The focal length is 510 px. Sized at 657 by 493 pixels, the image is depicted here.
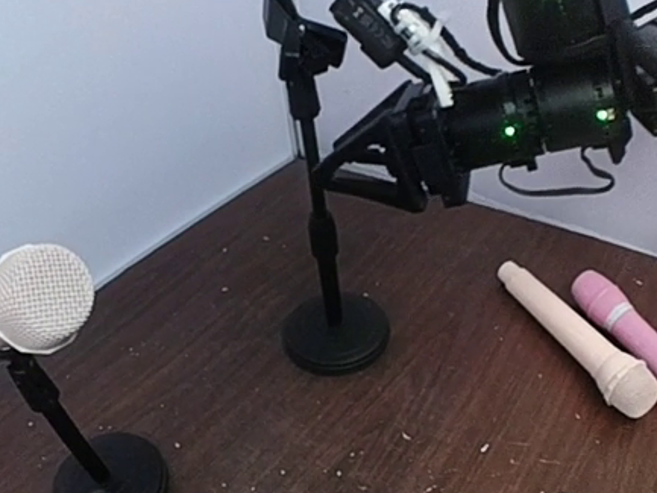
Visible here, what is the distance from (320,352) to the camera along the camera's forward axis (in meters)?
0.492

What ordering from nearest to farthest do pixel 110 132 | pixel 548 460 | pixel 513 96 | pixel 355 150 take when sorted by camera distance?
pixel 513 96 → pixel 355 150 → pixel 548 460 → pixel 110 132

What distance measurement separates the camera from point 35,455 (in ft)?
1.383

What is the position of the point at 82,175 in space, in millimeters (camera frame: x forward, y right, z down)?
(617, -323, -96)

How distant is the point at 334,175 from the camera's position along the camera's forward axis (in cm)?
34.8

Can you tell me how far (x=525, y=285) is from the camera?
52.2 cm

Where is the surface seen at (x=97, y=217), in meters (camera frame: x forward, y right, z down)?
(0.651, -0.315, -0.041)

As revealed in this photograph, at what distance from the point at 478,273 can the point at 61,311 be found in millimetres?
492

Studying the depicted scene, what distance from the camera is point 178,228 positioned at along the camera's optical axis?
75.8cm

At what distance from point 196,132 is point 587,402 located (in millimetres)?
638

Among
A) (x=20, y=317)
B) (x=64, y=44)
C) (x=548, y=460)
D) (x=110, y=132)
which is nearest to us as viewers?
(x=20, y=317)

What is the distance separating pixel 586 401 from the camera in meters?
0.417

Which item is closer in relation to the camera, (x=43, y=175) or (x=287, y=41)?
(x=287, y=41)

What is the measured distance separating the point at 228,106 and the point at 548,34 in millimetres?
622

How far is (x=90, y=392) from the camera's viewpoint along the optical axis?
49.1cm

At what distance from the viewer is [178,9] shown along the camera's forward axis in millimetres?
662

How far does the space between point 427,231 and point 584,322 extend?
26.5 centimetres

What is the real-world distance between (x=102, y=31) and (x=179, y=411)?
18.92 inches

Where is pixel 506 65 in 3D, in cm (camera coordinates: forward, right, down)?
(64.8, 24.4, -25.0)

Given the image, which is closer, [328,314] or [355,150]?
[355,150]

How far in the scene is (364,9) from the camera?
0.281m

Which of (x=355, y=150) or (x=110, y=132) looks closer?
(x=355, y=150)

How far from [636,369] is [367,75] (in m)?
0.603
